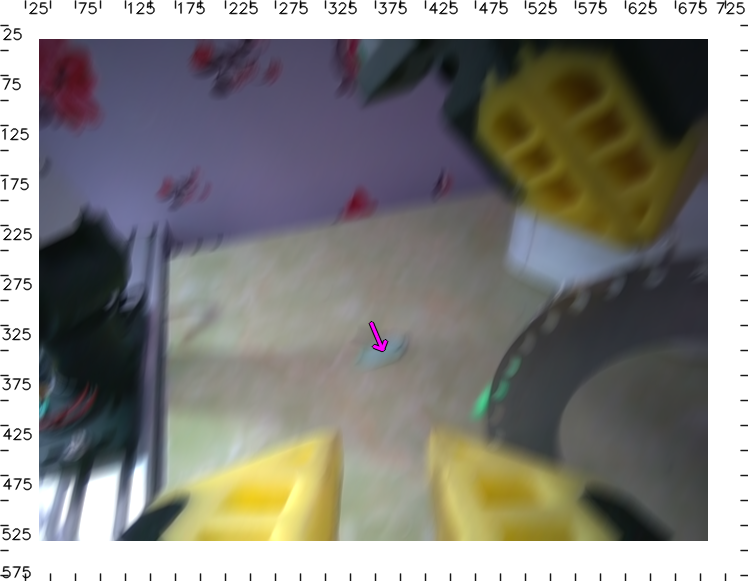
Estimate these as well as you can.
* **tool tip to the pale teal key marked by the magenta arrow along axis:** 26.5cm
